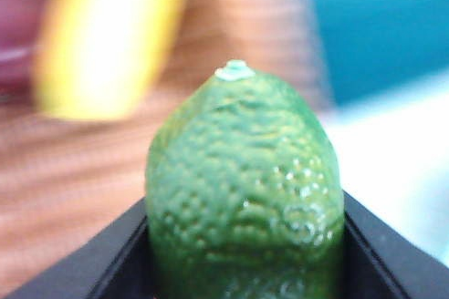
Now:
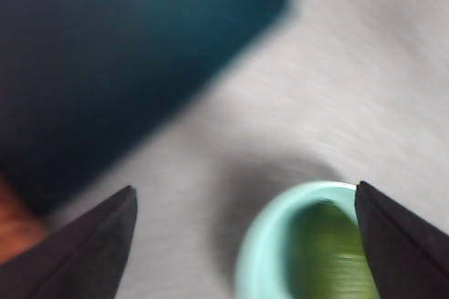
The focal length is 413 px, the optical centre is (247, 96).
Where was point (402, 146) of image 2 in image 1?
out of view
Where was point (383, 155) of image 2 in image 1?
out of view
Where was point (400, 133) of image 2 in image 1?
out of view
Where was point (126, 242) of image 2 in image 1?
on the gripper
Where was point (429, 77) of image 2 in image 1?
out of view
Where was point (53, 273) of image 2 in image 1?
on the gripper
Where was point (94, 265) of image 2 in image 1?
on the gripper
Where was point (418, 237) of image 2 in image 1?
on the gripper
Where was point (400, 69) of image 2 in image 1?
out of view
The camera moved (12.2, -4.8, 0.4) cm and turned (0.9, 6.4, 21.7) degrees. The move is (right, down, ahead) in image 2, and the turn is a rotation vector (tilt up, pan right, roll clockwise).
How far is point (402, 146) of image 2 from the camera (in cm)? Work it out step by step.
Match in image 1: out of view, so can't triangulate
Depth by eye: about 33.9 cm
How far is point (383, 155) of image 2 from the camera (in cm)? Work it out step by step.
Match in image 1: out of view, so can't triangulate
Depth by eye: about 33.4 cm
